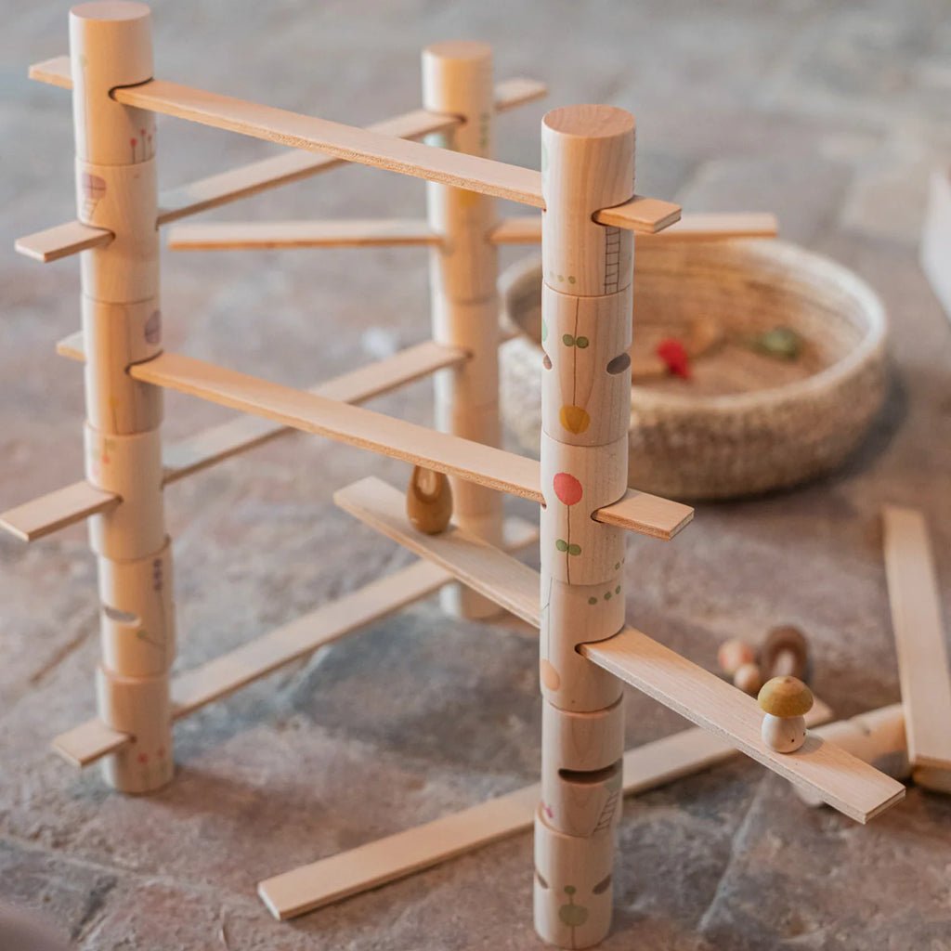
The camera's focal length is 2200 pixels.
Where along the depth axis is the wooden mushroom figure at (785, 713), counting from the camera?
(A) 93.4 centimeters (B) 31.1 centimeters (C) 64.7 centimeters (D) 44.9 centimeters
(A)
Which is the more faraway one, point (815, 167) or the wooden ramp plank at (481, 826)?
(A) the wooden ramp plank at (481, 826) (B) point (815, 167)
(B)
